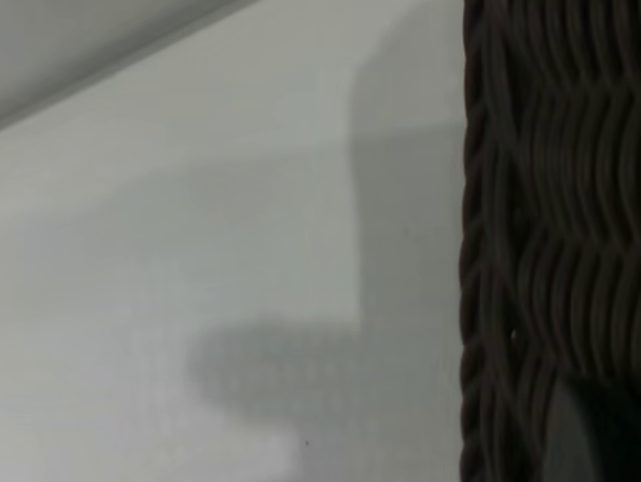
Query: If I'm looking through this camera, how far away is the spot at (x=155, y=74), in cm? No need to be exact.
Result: Around 35 cm.
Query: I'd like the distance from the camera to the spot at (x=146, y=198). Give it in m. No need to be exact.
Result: Around 0.33 m.
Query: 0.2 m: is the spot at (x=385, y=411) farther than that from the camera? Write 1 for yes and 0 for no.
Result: 1
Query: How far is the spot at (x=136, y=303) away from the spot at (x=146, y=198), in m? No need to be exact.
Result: Around 0.04 m.
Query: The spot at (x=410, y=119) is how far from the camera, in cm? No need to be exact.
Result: Around 34 cm.
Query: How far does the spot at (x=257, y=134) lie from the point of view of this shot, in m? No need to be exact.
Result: Around 0.34 m.
